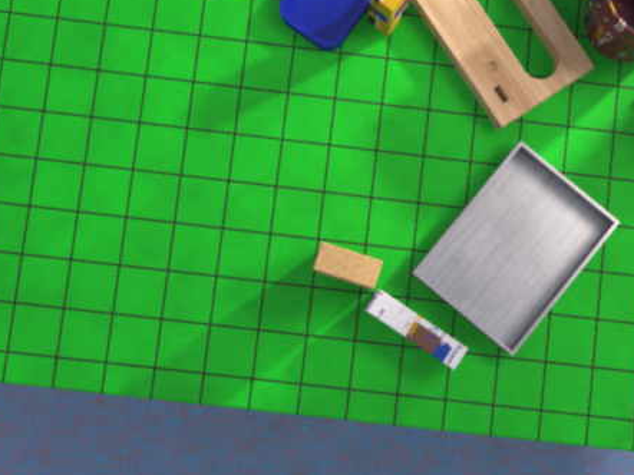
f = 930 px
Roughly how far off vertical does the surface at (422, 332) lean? 90°
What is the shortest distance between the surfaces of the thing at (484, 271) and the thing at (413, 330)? 1.8 centimeters
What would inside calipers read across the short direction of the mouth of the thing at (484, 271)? 9.6 centimeters
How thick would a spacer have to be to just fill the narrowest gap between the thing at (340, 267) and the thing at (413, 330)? 0.5 centimeters
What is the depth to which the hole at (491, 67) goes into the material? 0.4 centimeters
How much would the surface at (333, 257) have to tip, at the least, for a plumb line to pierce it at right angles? 0°
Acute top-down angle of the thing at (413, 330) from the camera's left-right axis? 34°
